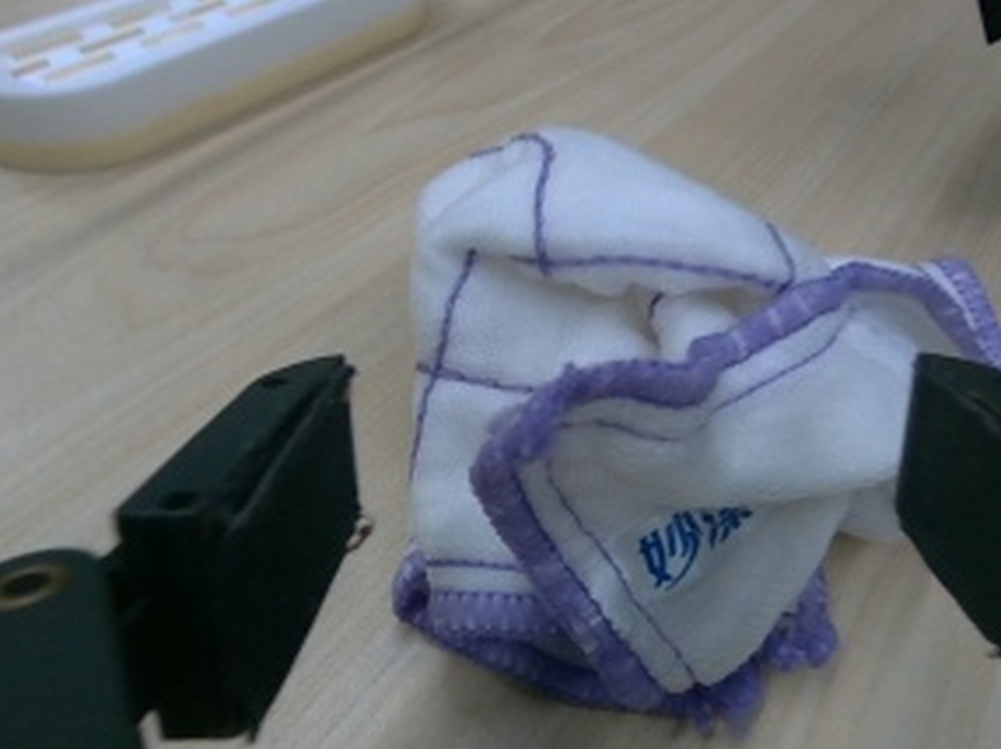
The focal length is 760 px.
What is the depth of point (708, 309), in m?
0.129
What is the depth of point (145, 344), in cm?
17.7
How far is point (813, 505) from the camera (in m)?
0.126
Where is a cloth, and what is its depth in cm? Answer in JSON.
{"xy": [628, 414], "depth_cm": 10.3}
